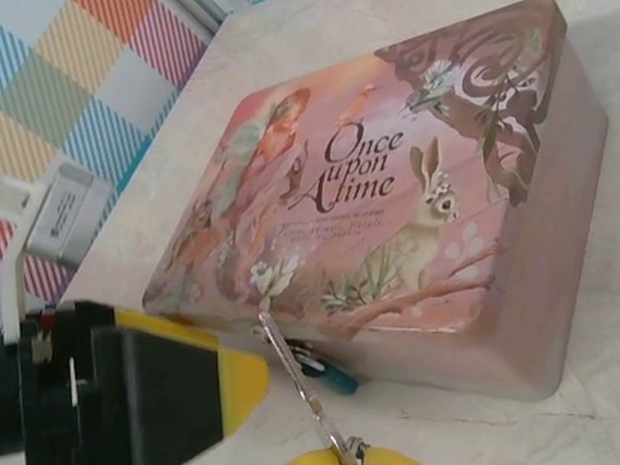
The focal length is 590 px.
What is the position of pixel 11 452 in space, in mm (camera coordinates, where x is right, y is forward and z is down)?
(-124, 246, 92)

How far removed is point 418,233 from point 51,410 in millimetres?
161

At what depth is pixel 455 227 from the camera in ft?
0.79

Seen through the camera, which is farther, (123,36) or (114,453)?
(123,36)

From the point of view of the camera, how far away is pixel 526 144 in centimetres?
24.2

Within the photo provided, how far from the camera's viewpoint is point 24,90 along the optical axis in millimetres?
746

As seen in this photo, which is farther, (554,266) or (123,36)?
(123,36)

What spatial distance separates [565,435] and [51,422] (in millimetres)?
212

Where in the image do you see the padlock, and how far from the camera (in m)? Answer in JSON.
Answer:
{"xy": [335, 378], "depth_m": 0.316}

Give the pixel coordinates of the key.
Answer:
(305, 393)

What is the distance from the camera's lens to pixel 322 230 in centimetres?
29.9

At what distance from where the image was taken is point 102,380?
213mm

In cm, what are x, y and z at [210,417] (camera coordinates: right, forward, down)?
(-3.8, 22.5, 7.1)

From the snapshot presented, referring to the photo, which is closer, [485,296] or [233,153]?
[485,296]

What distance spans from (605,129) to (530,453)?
17.8 centimetres

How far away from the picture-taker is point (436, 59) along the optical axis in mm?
310

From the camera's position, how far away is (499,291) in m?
0.22

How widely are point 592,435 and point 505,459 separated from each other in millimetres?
41

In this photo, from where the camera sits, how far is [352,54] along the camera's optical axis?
55.5 cm
